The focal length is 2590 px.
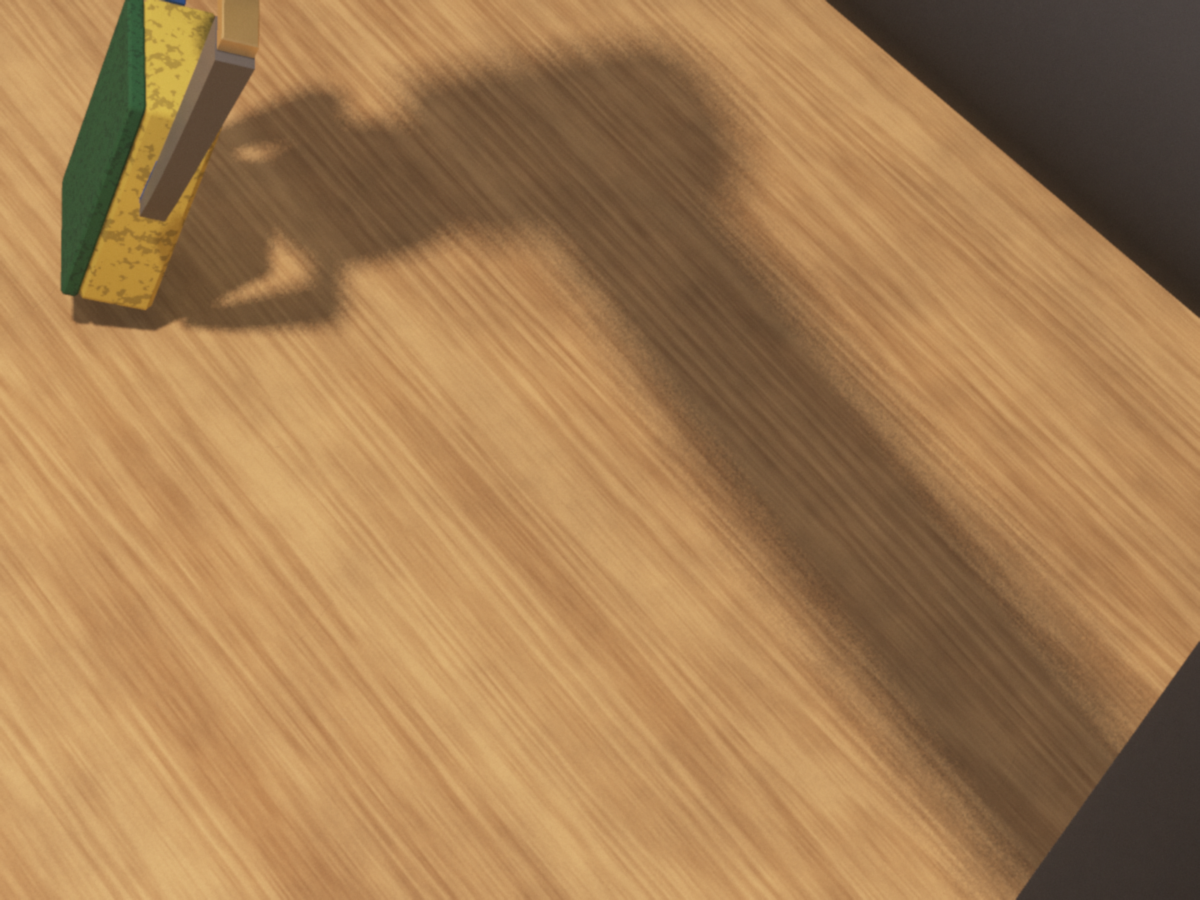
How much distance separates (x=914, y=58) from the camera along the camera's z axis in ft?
1.509

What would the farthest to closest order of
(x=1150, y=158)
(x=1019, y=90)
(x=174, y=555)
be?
(x=174, y=555) → (x=1019, y=90) → (x=1150, y=158)

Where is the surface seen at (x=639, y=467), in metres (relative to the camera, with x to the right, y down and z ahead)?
(0.014, 0.006, 0.948)

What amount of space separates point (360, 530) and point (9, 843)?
17.3cm

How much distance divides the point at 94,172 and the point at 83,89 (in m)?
0.136

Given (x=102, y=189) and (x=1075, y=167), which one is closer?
(x=1075, y=167)

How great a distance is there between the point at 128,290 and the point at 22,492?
8.5 cm

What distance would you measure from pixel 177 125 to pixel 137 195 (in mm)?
60

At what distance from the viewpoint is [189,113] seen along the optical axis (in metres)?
0.817

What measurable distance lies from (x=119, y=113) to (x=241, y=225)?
4.88 inches

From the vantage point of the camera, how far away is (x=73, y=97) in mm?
1015

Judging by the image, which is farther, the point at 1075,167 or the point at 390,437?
the point at 390,437

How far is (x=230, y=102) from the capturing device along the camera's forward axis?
0.810 metres

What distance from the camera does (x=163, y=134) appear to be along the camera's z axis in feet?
2.843

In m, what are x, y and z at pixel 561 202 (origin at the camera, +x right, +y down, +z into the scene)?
(-0.015, -0.099, 1.033)

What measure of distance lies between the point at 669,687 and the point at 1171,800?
47.4cm

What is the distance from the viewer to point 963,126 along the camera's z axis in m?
1.116

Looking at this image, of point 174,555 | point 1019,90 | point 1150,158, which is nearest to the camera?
point 1150,158

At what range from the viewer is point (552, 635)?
88.9cm

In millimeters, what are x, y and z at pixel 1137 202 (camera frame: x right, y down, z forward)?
(83, -38, 401)

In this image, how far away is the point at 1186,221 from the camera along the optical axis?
1.276 feet

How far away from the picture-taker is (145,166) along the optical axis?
876mm

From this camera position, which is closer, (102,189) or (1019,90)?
(1019,90)
